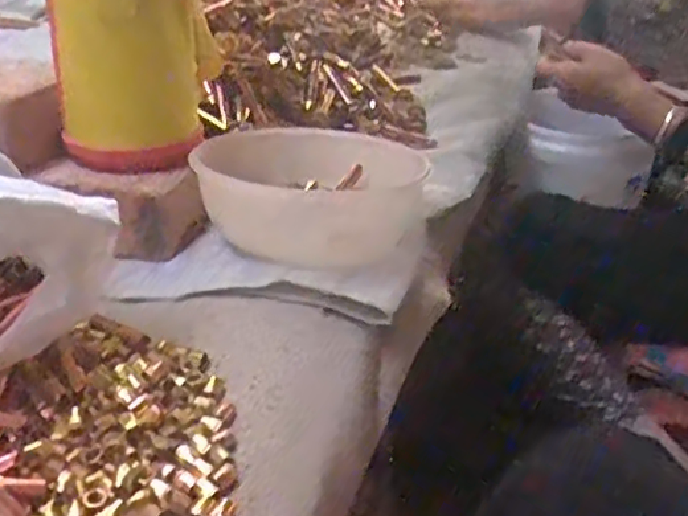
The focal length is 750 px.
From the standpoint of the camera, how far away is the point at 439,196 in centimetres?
58.9

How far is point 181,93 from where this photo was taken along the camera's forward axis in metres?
0.513

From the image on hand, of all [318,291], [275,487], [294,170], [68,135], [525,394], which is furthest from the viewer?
[525,394]

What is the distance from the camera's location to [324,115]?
65.8cm

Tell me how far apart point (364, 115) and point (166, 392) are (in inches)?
15.19

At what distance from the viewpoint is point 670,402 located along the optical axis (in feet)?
2.753

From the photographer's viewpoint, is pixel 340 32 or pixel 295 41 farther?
pixel 340 32

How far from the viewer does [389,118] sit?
0.724m

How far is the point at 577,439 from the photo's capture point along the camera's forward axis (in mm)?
822

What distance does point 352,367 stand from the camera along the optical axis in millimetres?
422

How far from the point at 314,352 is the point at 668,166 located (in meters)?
0.562

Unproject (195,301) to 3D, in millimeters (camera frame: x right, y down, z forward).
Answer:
(-90, 26, 458)

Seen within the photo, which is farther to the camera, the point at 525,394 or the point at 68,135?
the point at 525,394

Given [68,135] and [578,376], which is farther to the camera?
[578,376]

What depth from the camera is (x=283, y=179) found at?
557 millimetres

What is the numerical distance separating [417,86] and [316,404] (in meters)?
0.490

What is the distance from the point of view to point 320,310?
441 millimetres

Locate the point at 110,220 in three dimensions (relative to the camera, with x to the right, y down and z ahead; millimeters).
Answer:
(-117, -19, 379)

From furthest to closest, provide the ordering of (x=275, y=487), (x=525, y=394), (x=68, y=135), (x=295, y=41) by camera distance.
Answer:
(x=525, y=394), (x=295, y=41), (x=68, y=135), (x=275, y=487)

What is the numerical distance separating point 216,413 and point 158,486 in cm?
5.0

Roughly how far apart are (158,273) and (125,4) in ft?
0.538

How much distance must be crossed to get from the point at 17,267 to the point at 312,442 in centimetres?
20.7

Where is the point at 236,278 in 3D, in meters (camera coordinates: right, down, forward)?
(-0.066, 0.013, 0.462)
